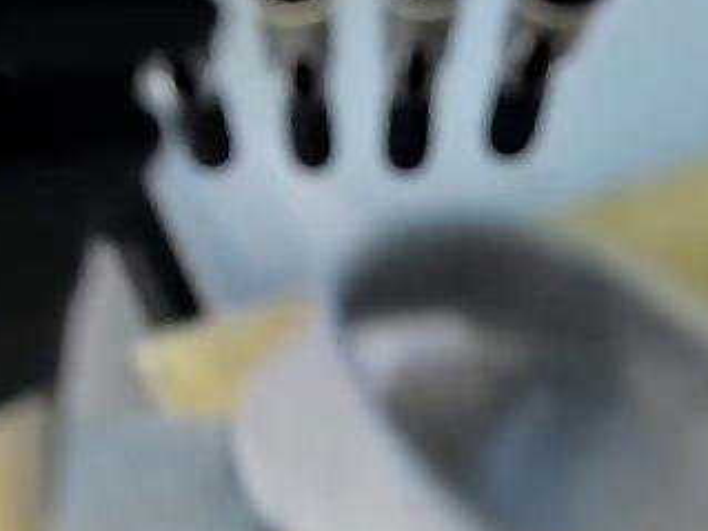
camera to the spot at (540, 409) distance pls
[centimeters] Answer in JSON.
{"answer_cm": 16.1}
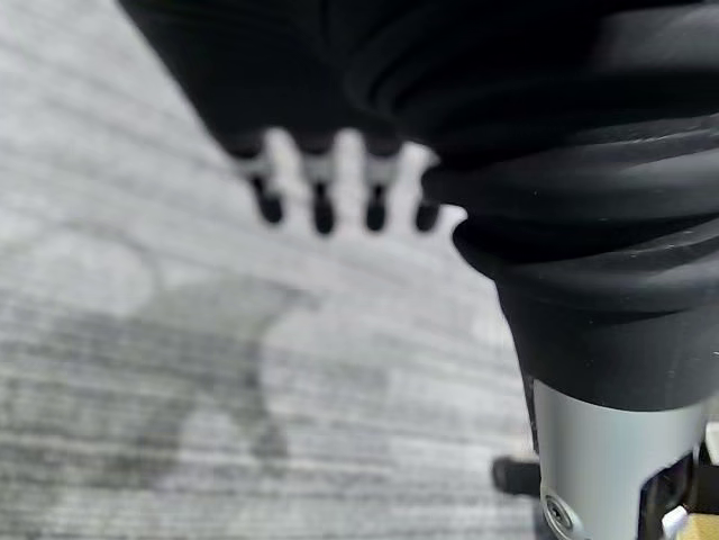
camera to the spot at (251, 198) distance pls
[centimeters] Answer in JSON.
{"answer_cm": 37.5}
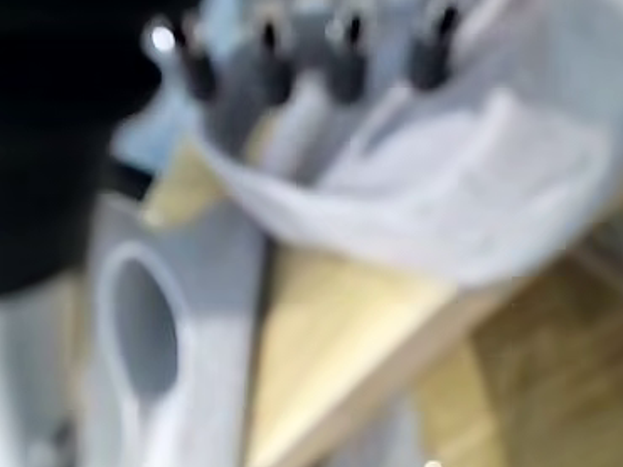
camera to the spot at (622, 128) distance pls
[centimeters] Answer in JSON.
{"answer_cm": 10.4}
